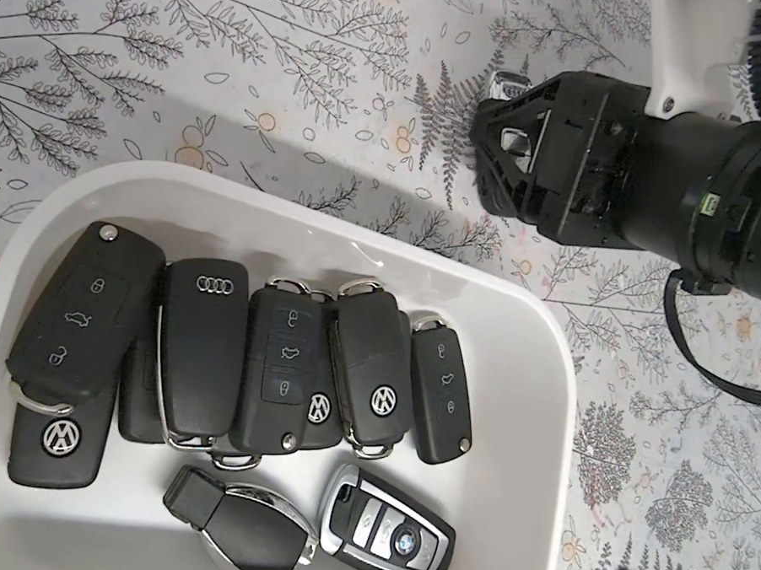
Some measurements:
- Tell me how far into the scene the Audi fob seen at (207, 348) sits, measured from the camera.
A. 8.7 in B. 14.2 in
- A
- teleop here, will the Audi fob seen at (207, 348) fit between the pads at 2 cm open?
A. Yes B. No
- B
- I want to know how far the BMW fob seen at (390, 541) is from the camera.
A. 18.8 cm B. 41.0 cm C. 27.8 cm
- C
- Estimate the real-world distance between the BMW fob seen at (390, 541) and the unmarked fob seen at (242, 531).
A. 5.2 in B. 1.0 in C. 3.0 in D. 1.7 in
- C
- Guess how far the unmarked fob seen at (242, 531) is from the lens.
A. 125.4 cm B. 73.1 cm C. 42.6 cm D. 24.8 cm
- D
